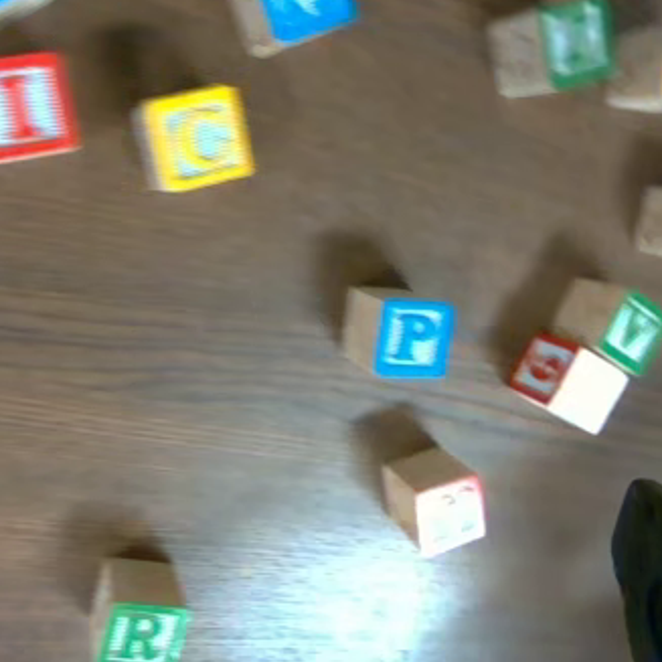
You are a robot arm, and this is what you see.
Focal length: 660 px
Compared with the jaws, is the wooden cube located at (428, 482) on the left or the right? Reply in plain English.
Relative to the gripper, the wooden cube located at (428, 482) is on the right.

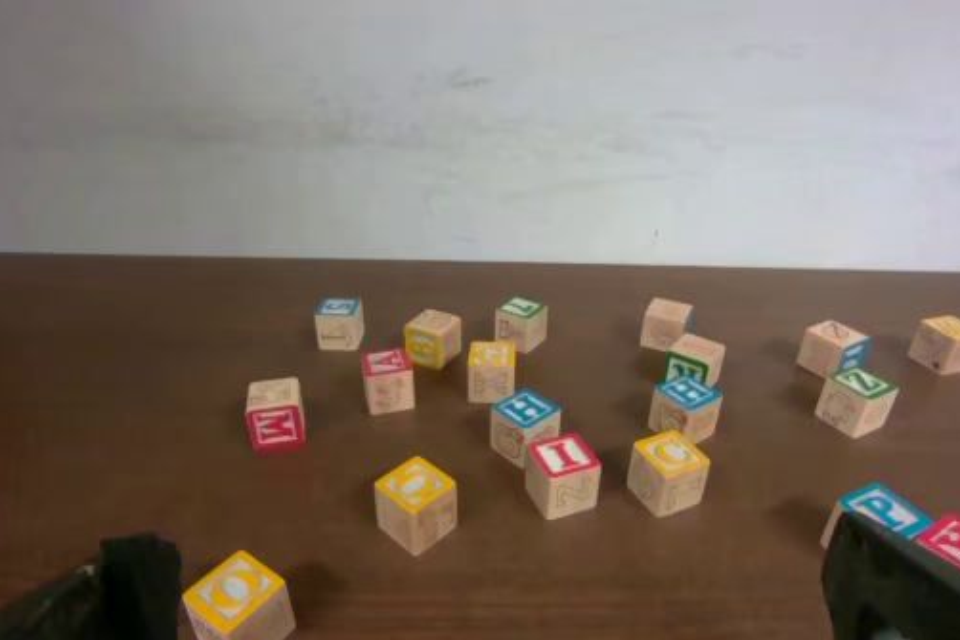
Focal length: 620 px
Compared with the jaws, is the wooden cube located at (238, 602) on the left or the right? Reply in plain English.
Relative to the gripper, the wooden cube located at (238, 602) is on the left.

